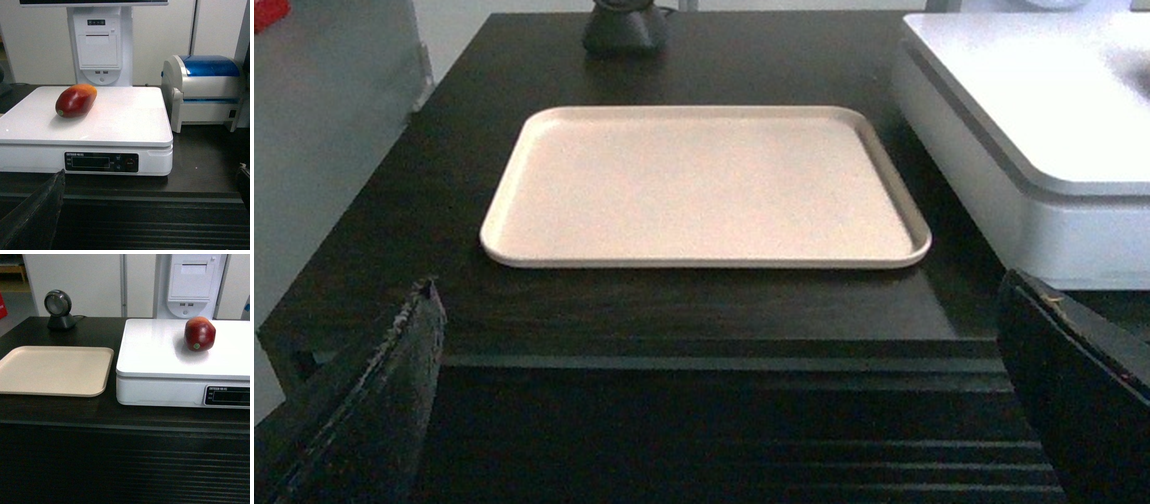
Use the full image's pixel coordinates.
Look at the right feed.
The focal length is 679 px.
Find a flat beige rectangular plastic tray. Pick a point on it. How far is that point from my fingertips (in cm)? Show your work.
Where the fingertips would meet: pixel (714, 314), depth ≈ 10.0 cm
Flat beige rectangular plastic tray: pixel (705, 187), depth ≈ 52.4 cm
Forward = object depth − fingertip depth = 52.4 − 10.0 = 42.4 cm
Right of the fingertips ≈ 3.0 cm
Down from the fingertips ≈ -0.2 cm
Distance = √(forward² + right² + down²) = √(42.4² + 3.0² + (-0.2)²) = 42.5 cm
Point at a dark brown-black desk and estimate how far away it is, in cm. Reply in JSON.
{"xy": [657, 323], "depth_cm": 40.0}
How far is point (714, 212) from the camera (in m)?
0.496
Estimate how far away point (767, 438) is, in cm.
42.2
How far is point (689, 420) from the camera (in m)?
0.416
